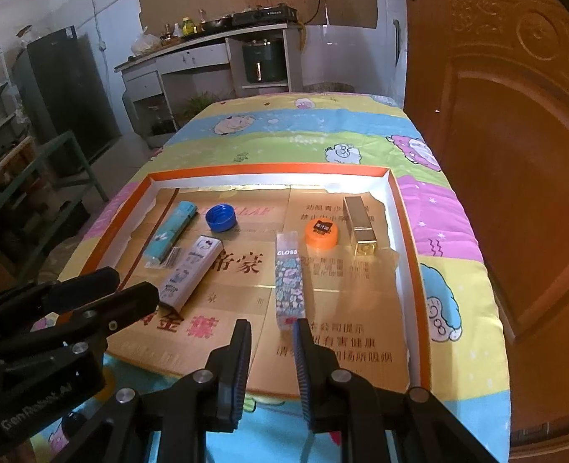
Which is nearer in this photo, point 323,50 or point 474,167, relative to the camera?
point 474,167

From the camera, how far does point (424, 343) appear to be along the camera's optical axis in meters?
0.133

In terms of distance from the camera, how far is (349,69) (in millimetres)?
1527

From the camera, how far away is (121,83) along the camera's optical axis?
183.0cm

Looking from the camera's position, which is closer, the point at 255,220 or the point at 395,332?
the point at 395,332

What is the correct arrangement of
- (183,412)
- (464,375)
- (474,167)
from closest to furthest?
1. (183,412)
2. (464,375)
3. (474,167)

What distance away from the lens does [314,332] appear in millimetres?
168

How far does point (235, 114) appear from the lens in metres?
0.527

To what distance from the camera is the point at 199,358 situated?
5.96 inches

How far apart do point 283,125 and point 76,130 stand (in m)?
2.516

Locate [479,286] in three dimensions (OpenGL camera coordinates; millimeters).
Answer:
(183, -45, -184)

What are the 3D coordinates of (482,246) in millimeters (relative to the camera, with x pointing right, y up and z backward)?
(431, -18, -437)

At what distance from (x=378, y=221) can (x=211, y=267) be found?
0.542 ft

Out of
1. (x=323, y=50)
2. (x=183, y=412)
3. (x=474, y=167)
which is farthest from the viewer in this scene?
(x=323, y=50)

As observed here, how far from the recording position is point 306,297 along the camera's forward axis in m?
0.191

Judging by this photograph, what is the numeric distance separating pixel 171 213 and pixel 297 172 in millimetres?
155

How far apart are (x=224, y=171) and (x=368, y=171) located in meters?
0.162

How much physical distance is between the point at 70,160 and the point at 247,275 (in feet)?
8.637

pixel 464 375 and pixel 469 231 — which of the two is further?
pixel 469 231

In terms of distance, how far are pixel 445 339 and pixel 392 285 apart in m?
0.064

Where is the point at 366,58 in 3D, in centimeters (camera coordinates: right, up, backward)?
(57.7, 123.0, -144.0)

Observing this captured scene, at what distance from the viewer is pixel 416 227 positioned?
24.0 cm

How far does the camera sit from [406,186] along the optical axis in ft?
0.936
